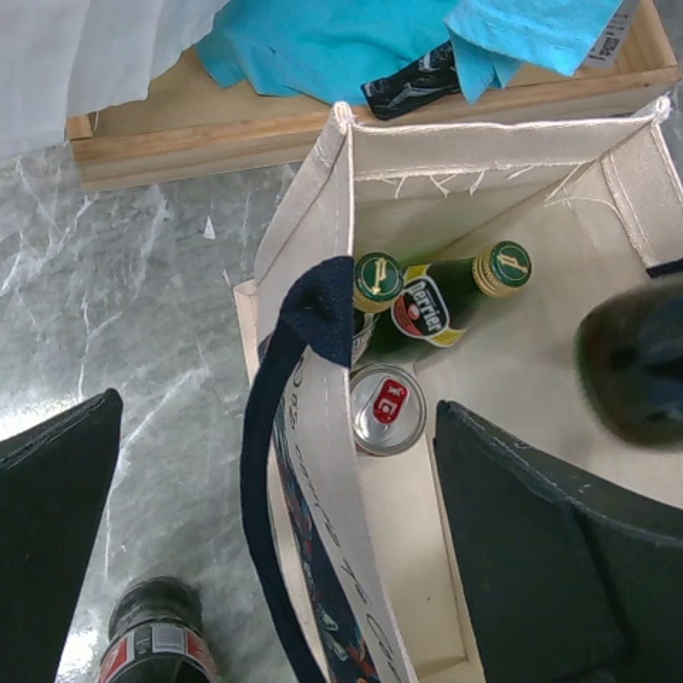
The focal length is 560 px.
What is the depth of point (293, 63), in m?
0.46
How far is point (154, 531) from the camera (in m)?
0.40
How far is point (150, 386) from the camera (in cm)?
41.3
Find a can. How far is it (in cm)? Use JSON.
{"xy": [387, 394], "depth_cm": 31.4}
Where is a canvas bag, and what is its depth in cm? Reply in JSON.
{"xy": [586, 192], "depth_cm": 25.8}
